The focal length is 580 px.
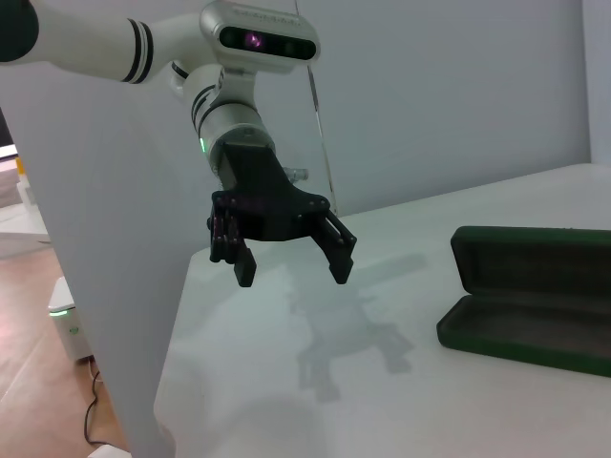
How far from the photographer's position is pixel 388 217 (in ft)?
2.515

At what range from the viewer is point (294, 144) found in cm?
75.7

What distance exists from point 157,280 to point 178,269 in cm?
3.1

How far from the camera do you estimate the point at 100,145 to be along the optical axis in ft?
2.317

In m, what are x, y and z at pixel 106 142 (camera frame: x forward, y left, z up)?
(0.706, 0.249, 0.107)

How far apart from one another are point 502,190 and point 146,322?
523 mm

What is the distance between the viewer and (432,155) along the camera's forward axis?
811 millimetres

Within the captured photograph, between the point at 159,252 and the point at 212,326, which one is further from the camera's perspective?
the point at 159,252

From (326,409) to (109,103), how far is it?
46.9 cm

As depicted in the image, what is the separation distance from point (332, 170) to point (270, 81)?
0.145 metres

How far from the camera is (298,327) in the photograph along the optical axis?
0.524m

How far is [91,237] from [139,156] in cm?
12.3

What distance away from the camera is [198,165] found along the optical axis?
741mm

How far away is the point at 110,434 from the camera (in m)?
1.605

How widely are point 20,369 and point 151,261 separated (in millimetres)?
1542

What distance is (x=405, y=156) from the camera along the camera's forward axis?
2.629 feet

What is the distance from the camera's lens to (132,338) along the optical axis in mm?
806

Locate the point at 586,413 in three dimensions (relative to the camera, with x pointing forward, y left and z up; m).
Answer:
(0.365, -0.172, -0.115)

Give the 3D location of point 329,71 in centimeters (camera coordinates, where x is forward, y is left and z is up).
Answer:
(73.4, -2.2, 20.2)

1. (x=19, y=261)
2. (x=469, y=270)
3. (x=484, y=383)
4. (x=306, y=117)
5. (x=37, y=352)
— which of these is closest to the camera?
(x=484, y=383)

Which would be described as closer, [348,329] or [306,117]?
[348,329]

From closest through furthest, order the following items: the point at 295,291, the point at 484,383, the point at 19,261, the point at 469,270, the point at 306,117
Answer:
the point at 484,383 < the point at 469,270 < the point at 295,291 < the point at 306,117 < the point at 19,261

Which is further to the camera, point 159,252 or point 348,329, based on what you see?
point 159,252
